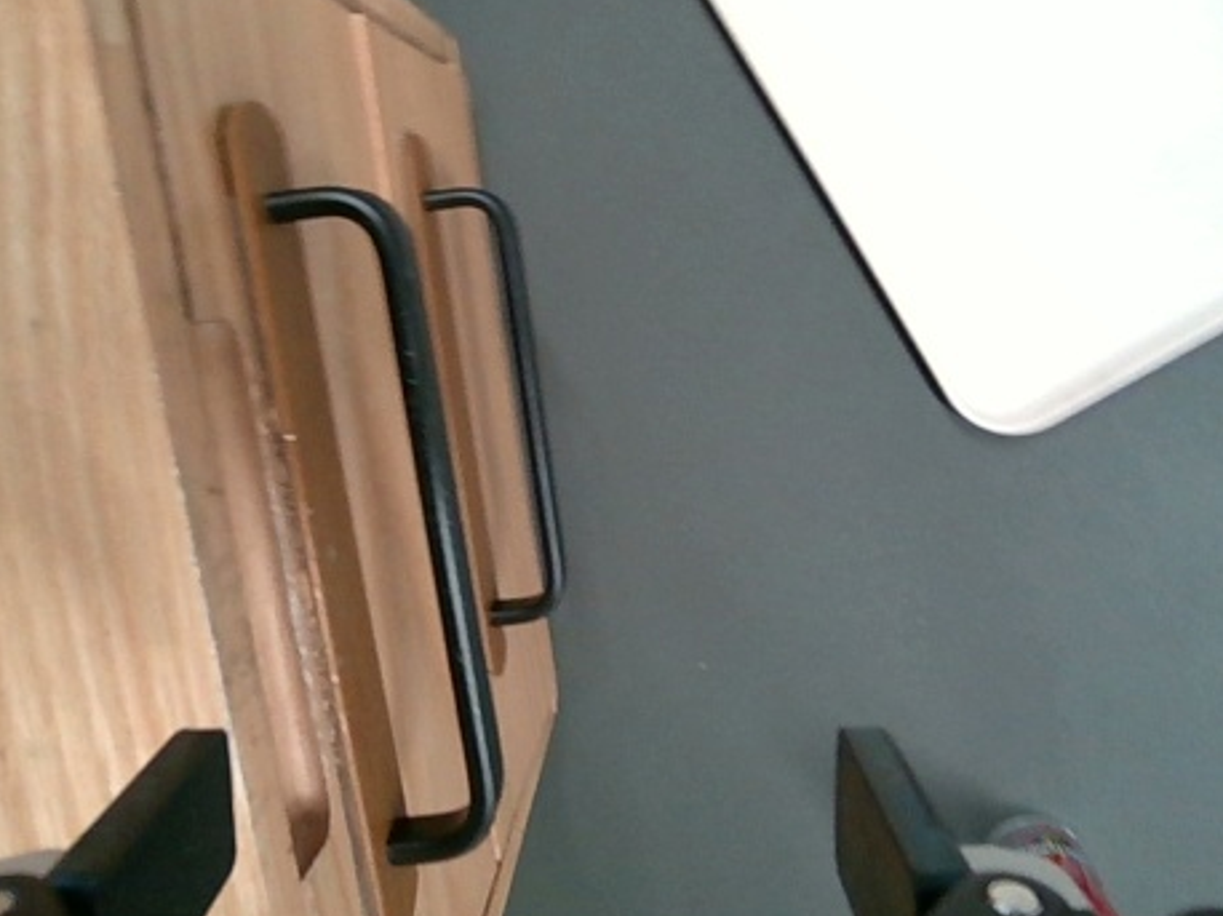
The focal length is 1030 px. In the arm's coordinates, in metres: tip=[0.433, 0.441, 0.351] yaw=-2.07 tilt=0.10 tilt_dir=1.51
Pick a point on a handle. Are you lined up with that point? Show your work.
Handle: pixel (428, 837)
Spot straight below the gripper: (634, 377)
Error right in the picture ≈ -0.040 m
Error up in the picture ≈ -0.072 m
Picture right, in the arm's axes = (cos(yaw), sin(yaw)) = (cos(-2.07), sin(-2.07)) = (-0.479, -0.878)
Picture up, in the arm's axes = (-sin(yaw), cos(yaw)) = (0.878, -0.479)
Move = error right × picture right + error up × picture up = -0.040 × (-0.479, -0.878) + (-0.072) × (0.878, -0.479) = (-0.044, 0.070) m
Target = tip + move = (0.433, 0.441) + (-0.044, 0.070) = (0.389, 0.511) m
Length of the move = √((-0.044)² + 0.070²) = 0.083 m
Lined up (within 0.02 m)? 0.083 ≥ 0.02, so no
